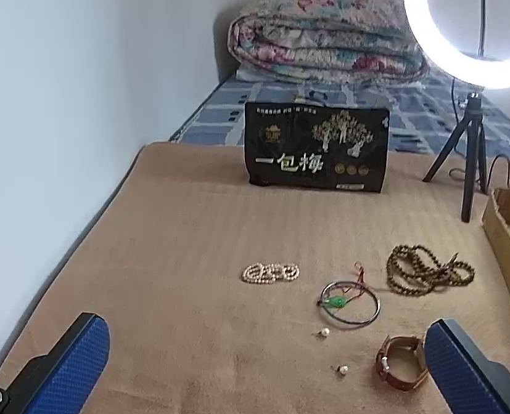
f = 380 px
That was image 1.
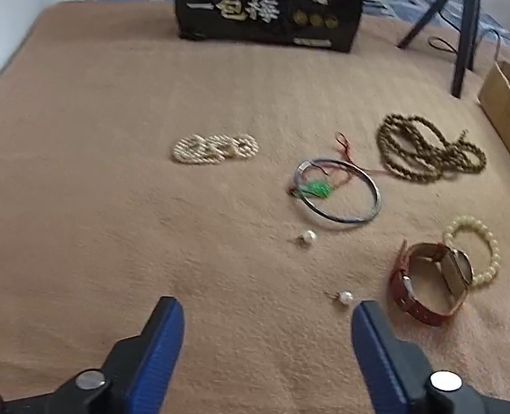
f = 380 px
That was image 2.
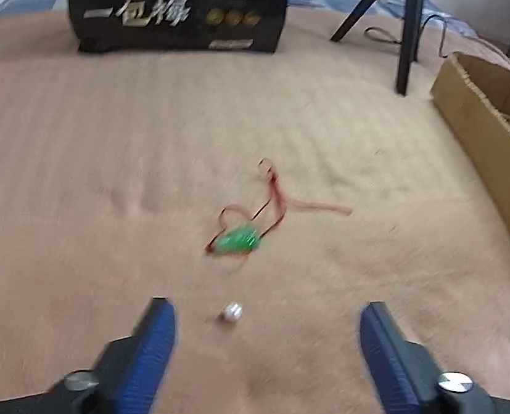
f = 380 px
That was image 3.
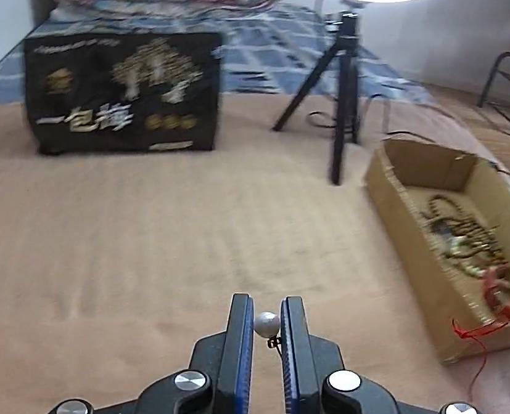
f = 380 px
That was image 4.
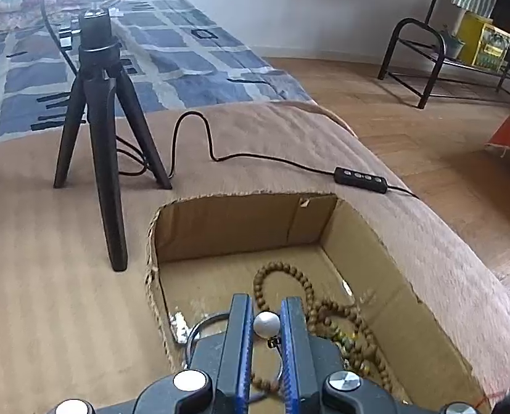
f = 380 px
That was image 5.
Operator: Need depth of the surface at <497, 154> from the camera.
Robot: 1.452 m
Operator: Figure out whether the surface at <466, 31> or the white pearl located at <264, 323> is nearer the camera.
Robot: the white pearl located at <264, 323>
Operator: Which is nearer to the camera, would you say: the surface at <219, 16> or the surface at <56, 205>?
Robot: the surface at <56, 205>
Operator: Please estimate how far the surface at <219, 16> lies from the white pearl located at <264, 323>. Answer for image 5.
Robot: 1.671 m
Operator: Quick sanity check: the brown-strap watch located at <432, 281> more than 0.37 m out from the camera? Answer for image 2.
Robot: no
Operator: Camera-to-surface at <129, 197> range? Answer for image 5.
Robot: 0.375 m
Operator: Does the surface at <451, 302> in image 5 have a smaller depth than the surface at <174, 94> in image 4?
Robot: yes
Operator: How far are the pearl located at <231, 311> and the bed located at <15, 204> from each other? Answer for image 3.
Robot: 0.167 m
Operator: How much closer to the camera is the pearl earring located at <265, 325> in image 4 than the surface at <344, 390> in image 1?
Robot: 0.214 m
